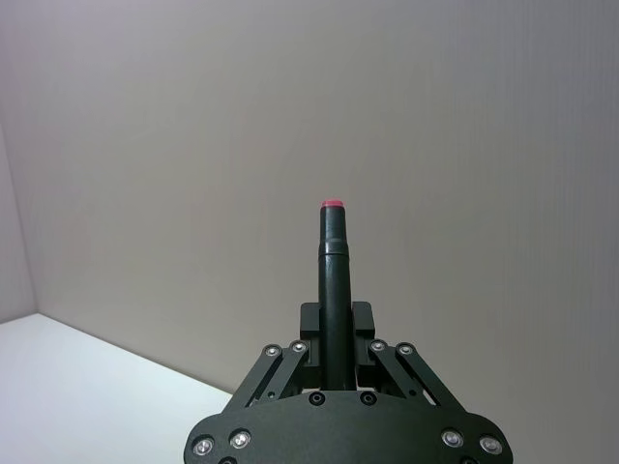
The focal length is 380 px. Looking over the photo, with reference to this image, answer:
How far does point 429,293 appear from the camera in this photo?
11.40 inches

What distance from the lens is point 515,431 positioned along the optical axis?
0.890 ft

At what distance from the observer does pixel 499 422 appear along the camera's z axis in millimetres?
277

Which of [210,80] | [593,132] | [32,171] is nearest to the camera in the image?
[593,132]

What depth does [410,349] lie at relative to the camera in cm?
14.8

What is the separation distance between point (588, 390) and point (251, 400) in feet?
0.748

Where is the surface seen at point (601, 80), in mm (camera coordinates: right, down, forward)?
(160, -84, 208)

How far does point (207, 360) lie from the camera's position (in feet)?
1.555

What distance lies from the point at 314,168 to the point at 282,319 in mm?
158

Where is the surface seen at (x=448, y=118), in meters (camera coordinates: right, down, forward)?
(0.093, -0.078, 0.258)

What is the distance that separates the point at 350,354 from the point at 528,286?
16.2cm

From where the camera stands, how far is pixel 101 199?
550 millimetres

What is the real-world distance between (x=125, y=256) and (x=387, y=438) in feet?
1.711

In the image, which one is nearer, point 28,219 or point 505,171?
point 505,171

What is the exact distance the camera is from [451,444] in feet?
0.350

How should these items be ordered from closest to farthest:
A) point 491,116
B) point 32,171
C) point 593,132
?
1. point 593,132
2. point 491,116
3. point 32,171

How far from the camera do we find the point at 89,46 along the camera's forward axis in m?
0.493

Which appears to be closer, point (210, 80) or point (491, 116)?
point (491, 116)

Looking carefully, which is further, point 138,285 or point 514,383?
point 138,285

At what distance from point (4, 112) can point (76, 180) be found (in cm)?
27.7

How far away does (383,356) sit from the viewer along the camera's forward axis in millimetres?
145

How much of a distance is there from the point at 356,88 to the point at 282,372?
0.228 metres

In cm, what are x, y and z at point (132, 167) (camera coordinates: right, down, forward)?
(-23.0, -8.3, 48.8)
